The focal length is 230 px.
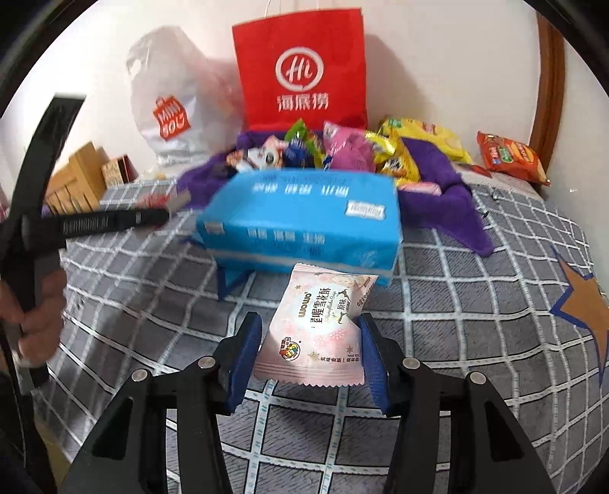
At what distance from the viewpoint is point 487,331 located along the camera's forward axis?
0.139 m

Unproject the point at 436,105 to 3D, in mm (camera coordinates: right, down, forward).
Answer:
(280, -338, 379)

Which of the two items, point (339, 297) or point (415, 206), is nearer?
point (339, 297)

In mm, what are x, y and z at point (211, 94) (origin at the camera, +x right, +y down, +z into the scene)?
(-189, -317, 341)

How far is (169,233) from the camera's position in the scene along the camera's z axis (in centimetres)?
25.5

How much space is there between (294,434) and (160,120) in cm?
56.8

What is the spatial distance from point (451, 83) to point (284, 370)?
58.6 centimetres

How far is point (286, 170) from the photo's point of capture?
0.206 meters

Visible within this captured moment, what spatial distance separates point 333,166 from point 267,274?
0.489 feet

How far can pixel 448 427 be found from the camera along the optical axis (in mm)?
96

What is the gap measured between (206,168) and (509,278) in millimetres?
387

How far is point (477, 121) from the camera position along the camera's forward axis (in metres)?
0.370

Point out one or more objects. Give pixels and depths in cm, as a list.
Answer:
- pink packet (319, 327): 10.6 cm
- red paper bag (304, 68): 30.3 cm
- glossy blue tissue pack (304, 228): 15.3 cm

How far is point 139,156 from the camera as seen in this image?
60.4 cm

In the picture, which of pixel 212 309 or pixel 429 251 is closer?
pixel 212 309

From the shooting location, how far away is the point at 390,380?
6.9 centimetres

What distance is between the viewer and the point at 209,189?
256 mm

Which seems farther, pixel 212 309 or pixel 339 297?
pixel 212 309
